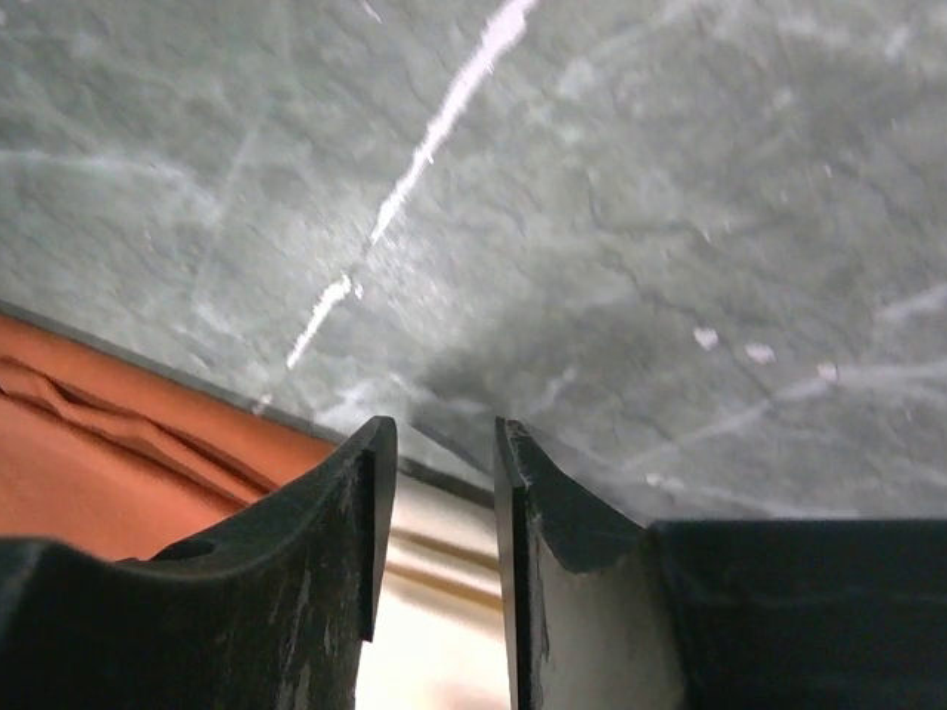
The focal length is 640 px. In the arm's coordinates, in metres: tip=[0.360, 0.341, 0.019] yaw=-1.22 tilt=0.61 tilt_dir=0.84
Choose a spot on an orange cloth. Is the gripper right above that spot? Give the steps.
Orange cloth: pixel (17, 437)
Spot straight below the gripper: (455, 419)
Error right in the picture ≈ -0.131 m
Error up in the picture ≈ -0.018 m
Picture right, in the arm's axes = (cos(yaw), sin(yaw)) = (cos(-1.22), sin(-1.22)) = (0.344, -0.939)
Picture up, in the arm's axes = (-sin(yaw), cos(yaw)) = (0.939, 0.344)
Move = error right * picture right + error up * picture up = -0.131 * (0.344, -0.939) + (-0.018) * (0.939, 0.344) = (-0.062, 0.117) m
New position = tip + move = (0.360, 0.341) + (-0.062, 0.117) = (0.298, 0.458) m
Length of the move = sqrt((-0.062)^2 + 0.117^2) = 0.132 m
Lined up (within 0.02 m)? 0.132 >= 0.02, so no
